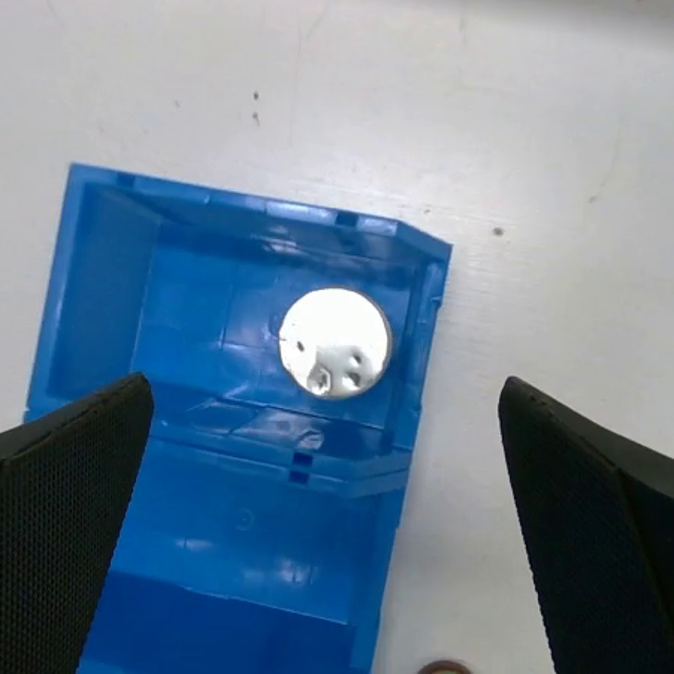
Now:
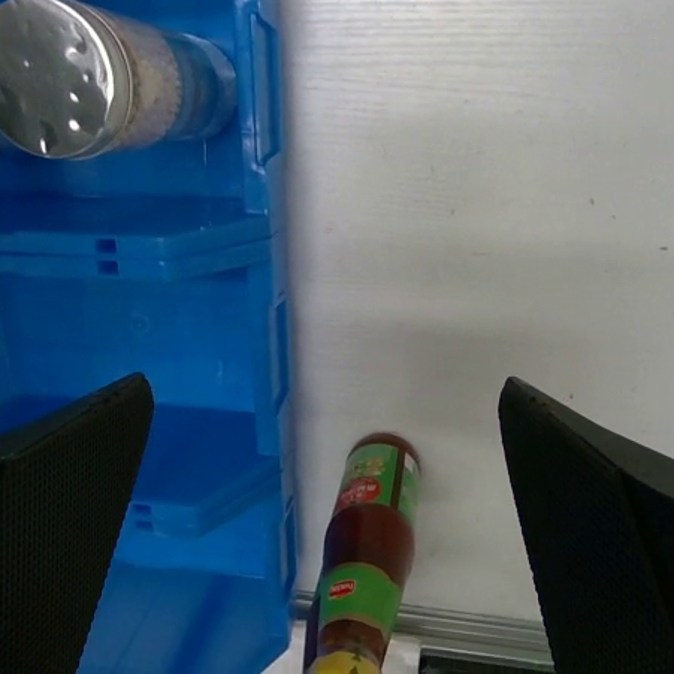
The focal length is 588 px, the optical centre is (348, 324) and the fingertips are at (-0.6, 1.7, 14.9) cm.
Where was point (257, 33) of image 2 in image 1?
[432, 314]
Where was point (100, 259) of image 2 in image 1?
[293, 469]
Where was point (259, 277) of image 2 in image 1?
[392, 502]
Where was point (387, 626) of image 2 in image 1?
out of view
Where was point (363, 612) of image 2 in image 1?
out of view
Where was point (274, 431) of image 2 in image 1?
[372, 643]
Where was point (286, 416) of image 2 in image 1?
[380, 632]
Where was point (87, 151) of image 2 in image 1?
[347, 397]
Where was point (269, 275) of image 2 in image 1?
[401, 501]
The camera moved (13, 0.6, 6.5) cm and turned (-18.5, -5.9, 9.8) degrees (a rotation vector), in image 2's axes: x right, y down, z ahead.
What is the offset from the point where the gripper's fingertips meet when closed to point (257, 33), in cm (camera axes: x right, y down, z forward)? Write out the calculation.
In image 1: (432, 314)
Lens distortion: small
Without the rotation = (432, 314) rotated by (18.5, 5.9, -9.8) degrees = (482, 93)
Parallax in x = 482 - 257 = 225 px
Pixels from centre = 482 - 348 = 134 px
Depth = (focal length * move right - pixels from centre * move ahead) / parallax = (588 * 13 - 134 * 6.5) / 225 = (7644 - 871) / 225 = 6773 / 225 = 30.1 cm
Right of the camera = (x - centre x) * depth / focal length = (257 - 348) * 30.1 / 588 = -4.7 cm
Down from the camera = (y - centre y) * depth / focal length = (33 - 324) * 30.1 / 588 = -14.9 cm
From the fingertips = (right, down, depth) - fingertips = (-4.7, -14.9, 30.1) - (-0.6, 1.7, 14.9) = (-4.1, -16.6, 15.2) cm
Between the fingers? no
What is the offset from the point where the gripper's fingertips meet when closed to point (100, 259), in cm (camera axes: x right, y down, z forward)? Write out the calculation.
In image 1: (293, 469)
Lens distortion: small
Without the rotation = (293, 469) rotated by (18.5, 5.9, -9.8) degrees = (363, 279)
Parallax in x = 363 - 100 = 263 px
Pixels from centre = 363 - 348 = 15 px
Depth = (focal length * move right - pixels from centre * move ahead) / parallax = (588 * 13 - 15 * 6.5) / 263 = (7644 - 97.5) / 263 = 7546.5 / 263 = 28.7 cm
Right of the camera = (x - centre x) * depth / focal length = (100 - 348) * 28.7 / 588 = -12.1 cm
Down from the camera = (y - centre y) * depth / focal length = (259 - 324) * 28.7 / 588 = -3.2 cm
From the fingertips = (right, down, depth) - fingertips = (-12.1, -3.2, 28.7) - (-0.6, 1.7, 14.9) = (-11.5, -4.9, 13.8) cm
Between the fingers? no
